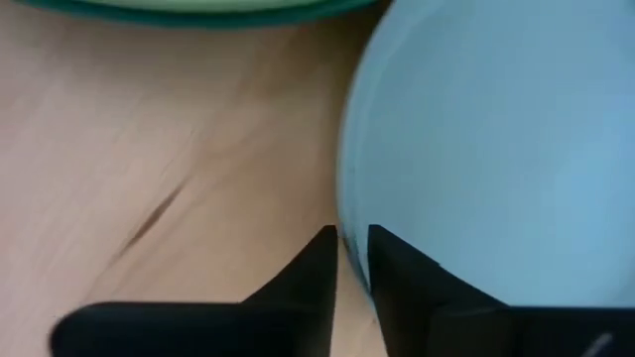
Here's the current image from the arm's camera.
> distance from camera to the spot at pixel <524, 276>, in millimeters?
125 mm
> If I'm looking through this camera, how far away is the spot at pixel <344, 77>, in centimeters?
11.3 cm
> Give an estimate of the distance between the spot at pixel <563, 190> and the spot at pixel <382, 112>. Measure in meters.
0.080 m
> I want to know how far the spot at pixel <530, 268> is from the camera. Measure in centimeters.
12.5 cm
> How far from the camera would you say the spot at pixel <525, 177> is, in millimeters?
121 mm
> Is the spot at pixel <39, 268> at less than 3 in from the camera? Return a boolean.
False
